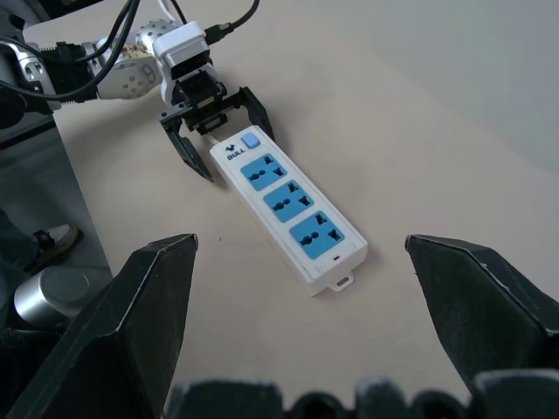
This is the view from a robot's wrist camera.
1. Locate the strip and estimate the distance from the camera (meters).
(288, 205), 0.29 m
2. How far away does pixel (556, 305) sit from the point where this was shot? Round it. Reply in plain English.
The camera depth at pixel (556, 305) is 0.06 m.
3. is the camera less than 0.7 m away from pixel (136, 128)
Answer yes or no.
Yes
